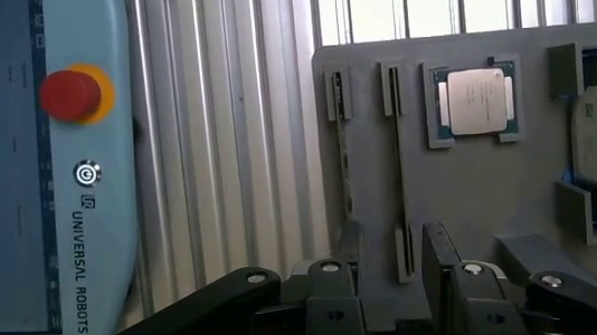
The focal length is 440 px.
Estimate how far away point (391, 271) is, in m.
0.308
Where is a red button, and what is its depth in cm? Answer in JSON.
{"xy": [69, 96], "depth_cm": 25.0}
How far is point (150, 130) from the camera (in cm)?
31.1
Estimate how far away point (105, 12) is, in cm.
26.6
